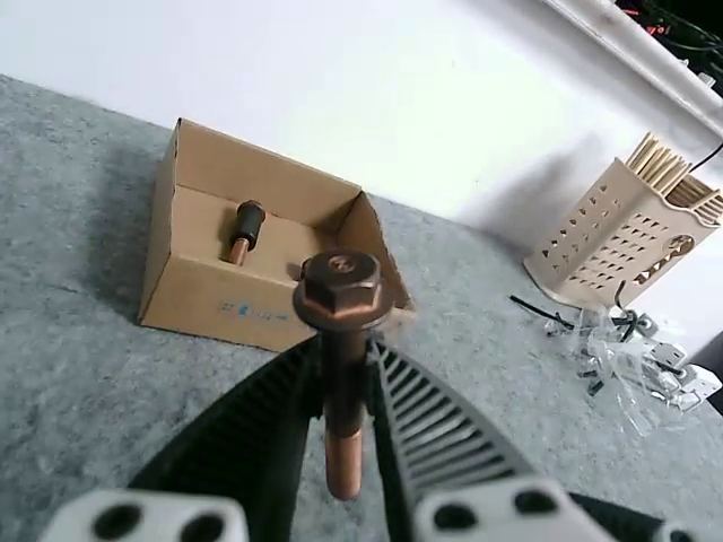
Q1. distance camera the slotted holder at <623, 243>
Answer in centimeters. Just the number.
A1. 55.3

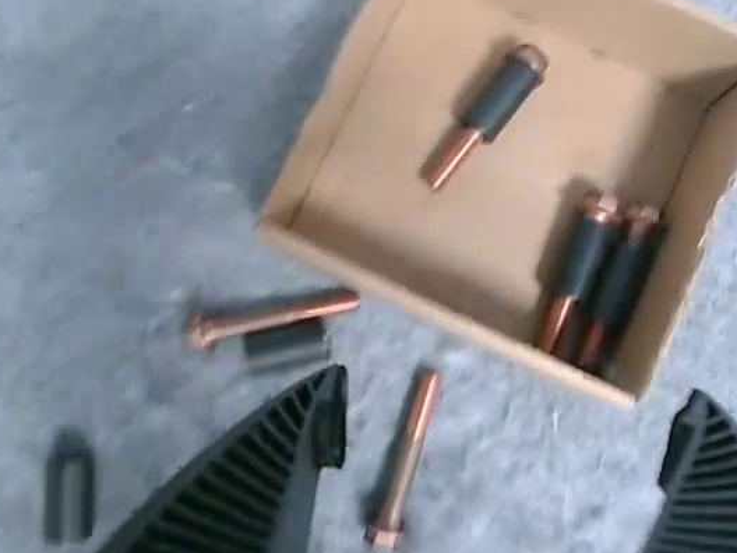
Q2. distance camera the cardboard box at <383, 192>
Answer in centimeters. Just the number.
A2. 28.1

